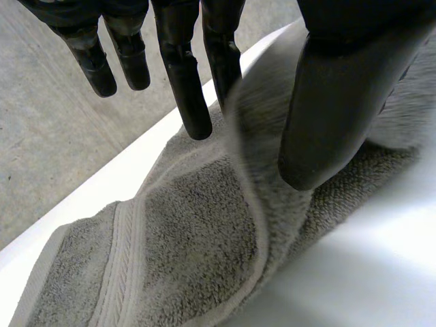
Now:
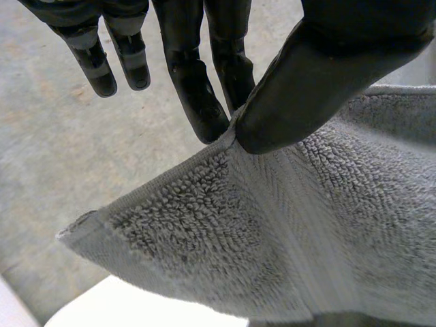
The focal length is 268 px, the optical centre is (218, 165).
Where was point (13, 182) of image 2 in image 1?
out of view
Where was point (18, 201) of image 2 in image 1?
out of view
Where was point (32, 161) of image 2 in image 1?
out of view
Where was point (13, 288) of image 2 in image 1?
out of view
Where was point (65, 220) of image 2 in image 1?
out of view
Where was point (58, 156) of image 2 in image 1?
out of view
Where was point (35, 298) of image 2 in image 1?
out of view
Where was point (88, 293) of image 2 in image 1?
out of view
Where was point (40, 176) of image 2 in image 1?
out of view
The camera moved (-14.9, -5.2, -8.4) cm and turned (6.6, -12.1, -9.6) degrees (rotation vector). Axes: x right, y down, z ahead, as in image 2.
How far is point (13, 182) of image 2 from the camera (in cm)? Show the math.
Same point in image 1: out of view, so can't triangulate
Depth ≈ 55.9 cm
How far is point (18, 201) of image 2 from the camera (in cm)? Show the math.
Same point in image 1: out of view, so can't triangulate
Depth ≈ 56.3 cm
